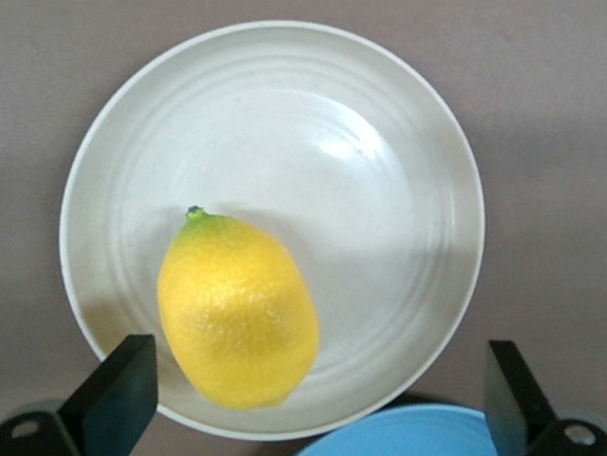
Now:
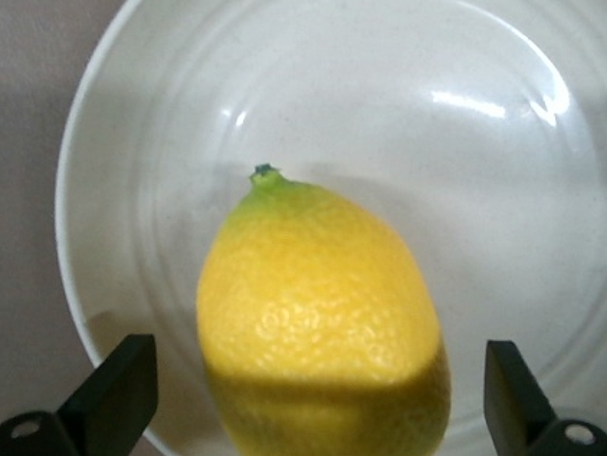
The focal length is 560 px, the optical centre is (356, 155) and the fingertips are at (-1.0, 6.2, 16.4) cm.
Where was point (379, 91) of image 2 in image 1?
[264, 152]
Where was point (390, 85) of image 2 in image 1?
[272, 148]
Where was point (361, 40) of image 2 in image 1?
[251, 121]
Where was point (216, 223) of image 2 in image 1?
[165, 244]
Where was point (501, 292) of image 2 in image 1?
[355, 275]
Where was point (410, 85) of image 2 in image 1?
[284, 147]
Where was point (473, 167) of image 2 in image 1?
[330, 196]
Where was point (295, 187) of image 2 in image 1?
[214, 218]
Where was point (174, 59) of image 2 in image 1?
[129, 142]
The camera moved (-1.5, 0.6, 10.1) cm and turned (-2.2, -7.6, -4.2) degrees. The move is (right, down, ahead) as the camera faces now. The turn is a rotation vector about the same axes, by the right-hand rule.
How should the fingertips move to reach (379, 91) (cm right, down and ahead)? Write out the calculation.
Match in image 1: (264, 152)
Lens distortion: small
Without the rotation = (264, 152) rotated by (2.2, 7.6, 4.2) degrees = (340, 127)
Parallax in x = 340 − 379 = -39 px
Pixels from centre = 340 − 356 = -16 px
Depth = (focal length × move right − pixels from centre × move ahead) ÷ parallax = (560 × (-1.5) − (-16) × 10.1) ÷ (-39) = (-840 − (-161.6)) ÷ (-39) = -678.4 ÷ (-39) = 17.4 cm
Right of the camera = (x − centre x) × depth ÷ focal length = (379 − 356) × 17.4 ÷ 560 = 0.7 cm
Down from the camera = (y − centre y) × depth ÷ focal length = (91 − 155) × 17.4 ÷ 560 = -2.0 cm
Offset = (right, down, depth) − fingertips = (0.7, -2.0, 17.4) − (-1.0, 6.2, 16.4) = (1.7, -8.2, 1.0) cm
If I closed now, would that point be between the fingertips? no
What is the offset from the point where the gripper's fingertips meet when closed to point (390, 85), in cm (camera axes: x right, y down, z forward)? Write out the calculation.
Match in image 1: (272, 148)
Lens distortion: small
Without the rotation = (272, 148) rotated by (2.2, 7.6, 4.2) degrees = (348, 123)
Parallax in x = 348 − 390 = -42 px
Pixels from centre = 348 − 356 = -8 px
Depth = (focal length × move right − pixels from centre × move ahead) ÷ parallax = (560 × (-1.5) − (-8) × 10.1) ÷ (-42) = (-840 − (-80.8)) ÷ (-42) = -759.2 ÷ (-42) = 18.1 cm
Right of the camera = (x − centre x) × depth ÷ focal length = (390 − 356) × 18.1 ÷ 560 = 1.1 cm
Down from the camera = (y − centre y) × depth ÷ focal length = (85 − 155) × 18.1 ÷ 560 = -2.3 cm
Offset = (right, down, depth) − fingertips = (1.1, -2.3, 18.1) − (-1.0, 6.2, 16.4) = (2.1, -8.5, 1.7) cm
If I closed now, would that point be between the fingertips? no
